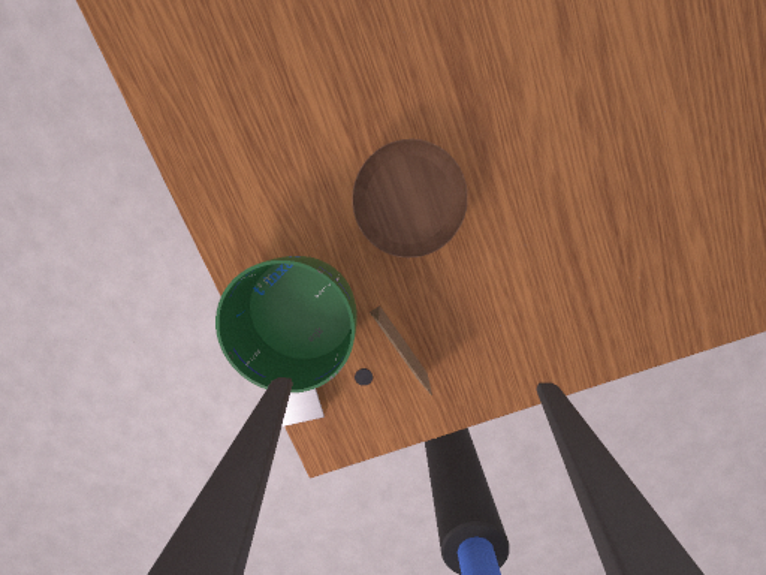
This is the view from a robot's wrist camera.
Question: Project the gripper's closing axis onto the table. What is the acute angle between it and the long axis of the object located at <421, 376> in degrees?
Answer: 55

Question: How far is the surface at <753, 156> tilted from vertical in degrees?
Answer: 90

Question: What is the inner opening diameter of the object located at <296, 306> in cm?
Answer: 13.0

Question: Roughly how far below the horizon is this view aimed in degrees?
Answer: 78

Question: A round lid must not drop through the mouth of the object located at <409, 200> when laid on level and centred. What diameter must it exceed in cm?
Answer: 11.6

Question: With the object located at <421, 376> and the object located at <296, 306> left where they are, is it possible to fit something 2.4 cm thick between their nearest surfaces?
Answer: no

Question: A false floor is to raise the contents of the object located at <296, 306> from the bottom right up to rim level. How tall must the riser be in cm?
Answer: 6.8

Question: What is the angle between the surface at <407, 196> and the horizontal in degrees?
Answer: 0

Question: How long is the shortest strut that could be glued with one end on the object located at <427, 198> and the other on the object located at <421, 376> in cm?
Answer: 6.4

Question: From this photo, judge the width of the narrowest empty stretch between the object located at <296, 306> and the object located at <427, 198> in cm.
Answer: 4.9

